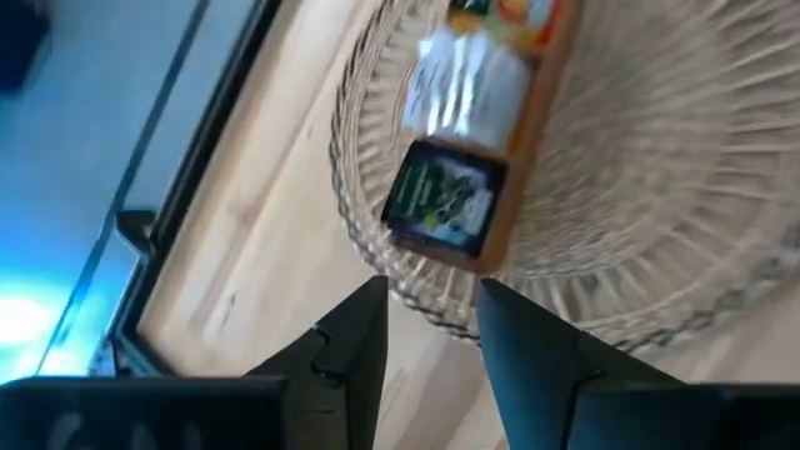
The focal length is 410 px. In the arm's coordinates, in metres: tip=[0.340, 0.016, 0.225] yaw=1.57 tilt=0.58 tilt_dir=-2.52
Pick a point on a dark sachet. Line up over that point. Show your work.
Dark sachet: at (440, 199)
Where the gripper would land: (519, 281)
Gap right in the picture ≈ -0.047 m
Gap up in the picture ≈ 0.059 m
Picture right, in the arm's axes = (cos(yaw), sin(yaw)) = (cos(1.57), sin(1.57)) = (0.001, 1.000)
Picture up, in the arm's axes = (-sin(yaw), cos(yaw)) = (-1.000, 0.001)
Move = gap right × picture right + gap up × picture up = -0.047 × (0.001, 1.000) + 0.059 × (-1.000, 0.001) = (-0.059, -0.047) m
Goal = tip + move = (0.340, 0.016) + (-0.059, -0.047) = (0.281, -0.031) m
Distance to move = √((-0.059)² + (-0.047)²) = 0.075 m
Lined up before moving (within 0.02 m)? 0.075 ≥ 0.02, so no
